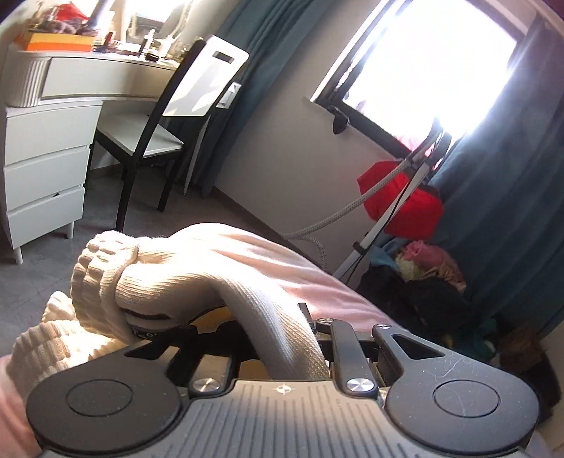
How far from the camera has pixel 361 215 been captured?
4.547 ft

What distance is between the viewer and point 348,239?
1469 mm

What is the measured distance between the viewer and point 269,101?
1376 millimetres

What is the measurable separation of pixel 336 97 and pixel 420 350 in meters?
1.591

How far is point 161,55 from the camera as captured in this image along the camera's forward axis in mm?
850

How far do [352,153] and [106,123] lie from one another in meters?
1.254

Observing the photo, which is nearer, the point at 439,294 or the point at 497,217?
the point at 439,294

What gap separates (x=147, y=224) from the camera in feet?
3.933

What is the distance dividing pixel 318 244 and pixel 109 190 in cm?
124.7

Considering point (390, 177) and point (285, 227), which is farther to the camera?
point (285, 227)

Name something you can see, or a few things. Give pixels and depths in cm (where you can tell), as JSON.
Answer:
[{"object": "red bag", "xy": [420, 212], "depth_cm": 100.4}, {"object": "cream ribbed sock", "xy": [159, 282]}, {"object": "garment steamer", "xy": [384, 211]}]

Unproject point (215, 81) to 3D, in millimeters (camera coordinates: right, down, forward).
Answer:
(-280, -667, 887)

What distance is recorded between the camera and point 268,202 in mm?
1597

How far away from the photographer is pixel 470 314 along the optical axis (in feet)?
2.815

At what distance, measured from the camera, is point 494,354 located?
33.66 inches

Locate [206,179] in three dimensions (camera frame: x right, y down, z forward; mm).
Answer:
(-508, -433, 1600)

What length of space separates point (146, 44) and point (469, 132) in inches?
61.45

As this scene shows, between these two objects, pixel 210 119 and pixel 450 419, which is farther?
pixel 210 119
